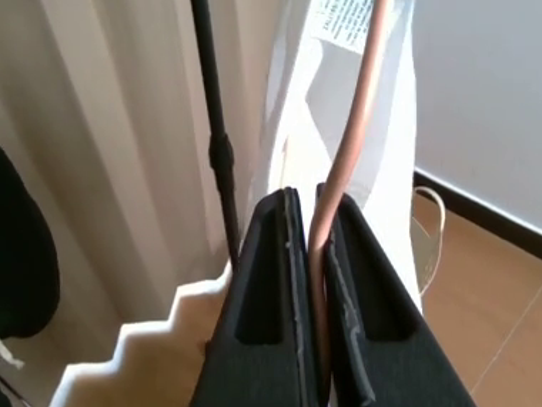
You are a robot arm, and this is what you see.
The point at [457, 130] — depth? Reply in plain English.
Looking through the camera, the point at [457, 130] is about 1.4 meters away.
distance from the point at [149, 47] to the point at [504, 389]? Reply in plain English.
The 3D distance between the point at [149, 47] and the point at [504, 389] comes to 1.2 meters.
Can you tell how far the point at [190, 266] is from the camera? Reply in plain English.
Along the camera's viewing axis, the point at [190, 266] is 1.4 meters out.
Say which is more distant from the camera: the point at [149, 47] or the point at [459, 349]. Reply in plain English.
Of the point at [149, 47] and the point at [459, 349], the more distant from the viewpoint is the point at [459, 349].
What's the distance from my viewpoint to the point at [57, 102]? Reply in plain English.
The point at [57, 102] is at a depth of 0.8 meters.
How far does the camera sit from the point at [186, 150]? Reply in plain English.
From the lens, the point at [186, 150] is about 1.1 meters away.
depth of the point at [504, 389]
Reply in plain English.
The picture puts the point at [504, 389] at a depth of 1.2 meters.
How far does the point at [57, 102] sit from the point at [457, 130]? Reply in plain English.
The real-world distance between the point at [457, 130] and the point at [57, 102] is approximately 1.1 meters.
